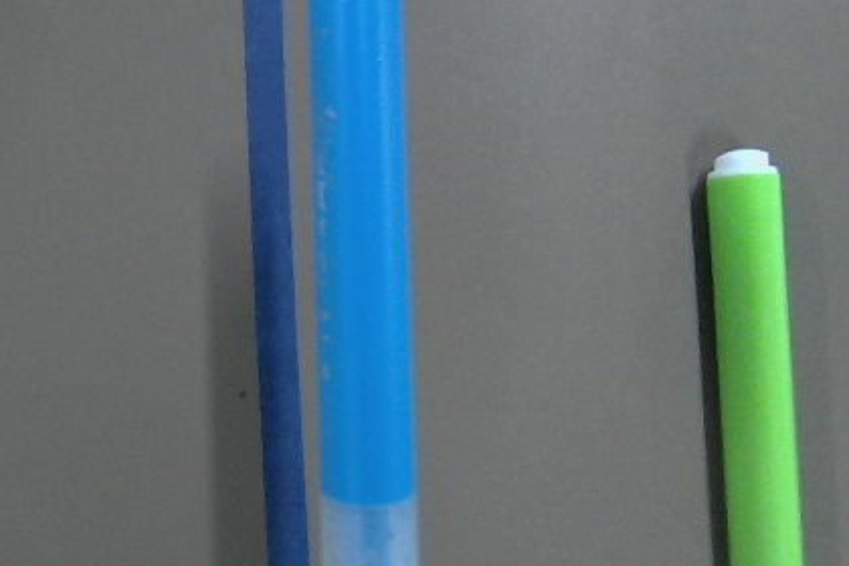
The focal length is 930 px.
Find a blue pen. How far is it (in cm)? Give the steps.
Position in the image: (356, 7)
Endpoints: (317, 281), (406, 279)
Apparent size = sqrt((406 - 317)^2 + (281 - 279)^2) = 89 px
True size ≈ 1.3 cm
Distance from the camera = focal length * true size / apparent size = 930 * 1.3 / 89 = 13.6 cm
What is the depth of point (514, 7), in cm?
23.4
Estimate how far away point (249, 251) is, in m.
0.231
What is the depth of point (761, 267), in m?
0.211
